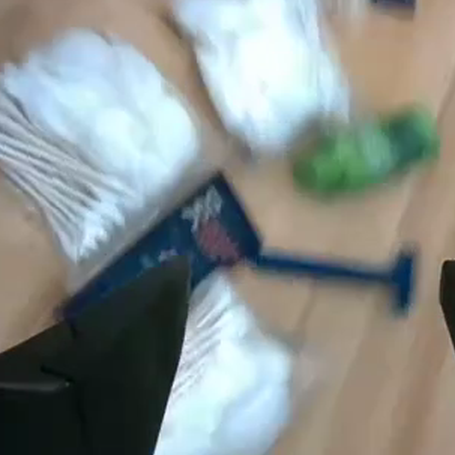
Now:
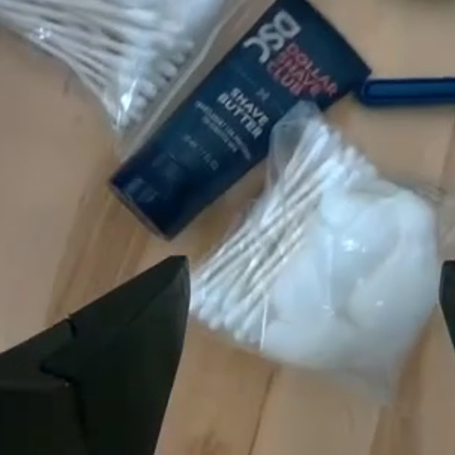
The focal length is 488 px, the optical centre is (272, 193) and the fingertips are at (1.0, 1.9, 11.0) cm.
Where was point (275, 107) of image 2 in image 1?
[196, 267]
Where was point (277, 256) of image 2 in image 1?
[178, 385]
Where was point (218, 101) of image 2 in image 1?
[156, 257]
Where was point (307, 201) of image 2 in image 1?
[209, 343]
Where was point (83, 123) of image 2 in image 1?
[35, 251]
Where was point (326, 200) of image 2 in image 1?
[222, 344]
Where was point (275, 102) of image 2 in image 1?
[199, 265]
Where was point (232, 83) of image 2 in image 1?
[168, 242]
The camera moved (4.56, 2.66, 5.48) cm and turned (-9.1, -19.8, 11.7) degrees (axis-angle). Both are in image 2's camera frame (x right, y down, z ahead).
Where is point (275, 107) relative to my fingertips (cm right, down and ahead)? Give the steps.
Match in image 1: (196, 267)
Lens distortion: small
Without the rotation = (196, 267) rotated by (9.1, 19.8, -11.7) degrees = (374, 185)
Disparity in x = 374 - 275 = 99 px
Pixels from centre = 374 - 272 = 102 px
Depth = (focal length * move right - pixels from centre * move ahead) / disparity = (488 * 4.56 - 102 * 5.48) / 99 = (2225.28 - 558.96) / 99 = 1666.32 / 99 = 16.8 cm
Right of the camera = (x - centre x) * depth / focal length = (275 - 272) * 16.8 / 488 = 0.1 cm
Down from the camera = (y - centre y) * depth / focal length = (107 - 193) * 16.8 / 488 = -3.0 cm
Offset = (right, down, depth) - fingertips = (0.1, -3.0, 16.8) - (1.0, 1.9, 11.0) = (-0.9, -4.9, 5.8) cm
Between the fingers? no
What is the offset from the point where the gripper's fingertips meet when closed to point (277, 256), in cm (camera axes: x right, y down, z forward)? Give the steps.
Match in image 1: (178, 385)
Lens distortion: small
Without the rotation = (178, 385) rotated by (9.1, 19.8, -11.7) degrees = (380, 298)
Disparity in x = 380 - 277 = 103 px
Pixels from centre = 380 - 272 = 108 px
Depth = (focal length * move right - pixels from centre * move ahead) / disparity = (488 * 4.56 - 108 * 5.48) / 103 = (2225.28 - 591.84) / 103 = 1633.44 / 103 = 15.9 cm
Right of the camera = (x - centre x) * depth / focal length = (277 - 272) * 15.9 / 488 = 0.2 cm
Down from the camera = (y - centre y) * depth / focal length = (256 - 193) * 15.9 / 488 = 2.1 cm
Offset = (right, down, depth) - fingertips = (0.2, 2.1, 15.9) - (1.0, 1.9, 11.0) = (-0.8, 0.2, 4.9) cm
Between the fingers? no
